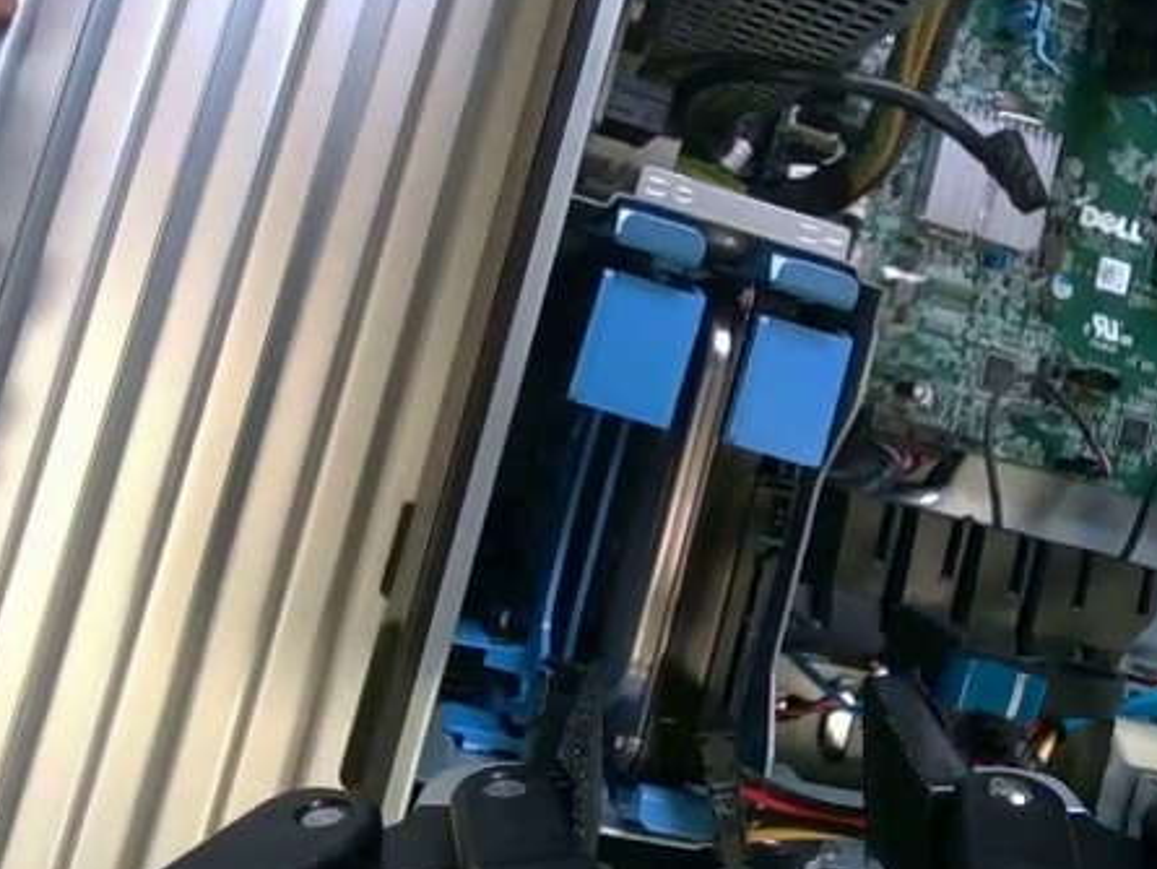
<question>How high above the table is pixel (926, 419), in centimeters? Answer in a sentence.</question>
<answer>Measured up from the table, pixel (926, 419) is at 2.2 centimetres.</answer>
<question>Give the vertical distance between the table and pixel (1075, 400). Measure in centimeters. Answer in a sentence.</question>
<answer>Relative to the table, the height of pixel (1075, 400) is 2.1 centimetres.</answer>
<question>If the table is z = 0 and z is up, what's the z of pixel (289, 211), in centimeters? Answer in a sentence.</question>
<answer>Relative to the table, the height of pixel (289, 211) is 0.0 centimetres.</answer>
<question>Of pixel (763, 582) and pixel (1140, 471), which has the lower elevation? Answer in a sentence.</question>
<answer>Of pixel (763, 582) and pixel (1140, 471), pixel (1140, 471) is lower.</answer>
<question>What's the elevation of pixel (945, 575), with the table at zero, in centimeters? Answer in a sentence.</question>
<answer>Measured up from the table, pixel (945, 575) is at 9.6 centimetres.</answer>
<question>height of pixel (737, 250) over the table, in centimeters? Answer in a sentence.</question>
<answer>Measured up from the table, pixel (737, 250) is at 15.3 centimetres.</answer>
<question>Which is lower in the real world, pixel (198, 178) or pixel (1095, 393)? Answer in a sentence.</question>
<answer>The one that's lower is pixel (198, 178).</answer>
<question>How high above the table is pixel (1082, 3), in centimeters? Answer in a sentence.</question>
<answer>Measured up from the table, pixel (1082, 3) is at 2.2 centimetres.</answer>
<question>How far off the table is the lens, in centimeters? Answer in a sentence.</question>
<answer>The lens's height over the table is 35.2 centimetres.</answer>
